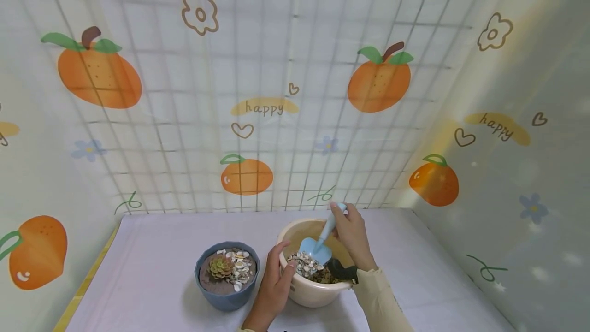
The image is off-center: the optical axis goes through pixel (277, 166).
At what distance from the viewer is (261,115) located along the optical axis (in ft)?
1.837

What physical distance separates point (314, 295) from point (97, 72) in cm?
68.4

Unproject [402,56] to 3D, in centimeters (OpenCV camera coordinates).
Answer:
(27.4, -26.8, 50.0)

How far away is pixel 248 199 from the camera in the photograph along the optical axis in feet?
2.507

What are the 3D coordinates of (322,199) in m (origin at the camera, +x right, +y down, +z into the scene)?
(0.157, 0.126, 0.794)

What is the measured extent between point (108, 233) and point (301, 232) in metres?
0.579

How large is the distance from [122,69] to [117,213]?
50.0cm

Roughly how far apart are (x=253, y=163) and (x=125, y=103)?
13.53 inches

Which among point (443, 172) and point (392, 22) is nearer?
point (392, 22)

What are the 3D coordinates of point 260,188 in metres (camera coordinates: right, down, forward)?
(-0.056, 0.080, 0.739)

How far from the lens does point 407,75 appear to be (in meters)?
0.528

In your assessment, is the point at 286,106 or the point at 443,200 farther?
the point at 443,200

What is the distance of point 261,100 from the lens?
0.537 m

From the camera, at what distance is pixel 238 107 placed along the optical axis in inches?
21.41

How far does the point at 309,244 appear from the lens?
0.526 metres

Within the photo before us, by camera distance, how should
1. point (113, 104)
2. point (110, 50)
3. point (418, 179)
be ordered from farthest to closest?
1. point (418, 179)
2. point (113, 104)
3. point (110, 50)

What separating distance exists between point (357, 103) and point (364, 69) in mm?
88

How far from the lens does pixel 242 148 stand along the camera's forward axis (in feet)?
2.044

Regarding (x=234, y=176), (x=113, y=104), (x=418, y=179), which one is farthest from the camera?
(x=418, y=179)

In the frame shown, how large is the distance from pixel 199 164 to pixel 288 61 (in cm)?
38.4

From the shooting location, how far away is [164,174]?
66.7cm

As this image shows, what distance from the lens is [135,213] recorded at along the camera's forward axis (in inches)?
29.73

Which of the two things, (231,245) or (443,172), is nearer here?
(231,245)
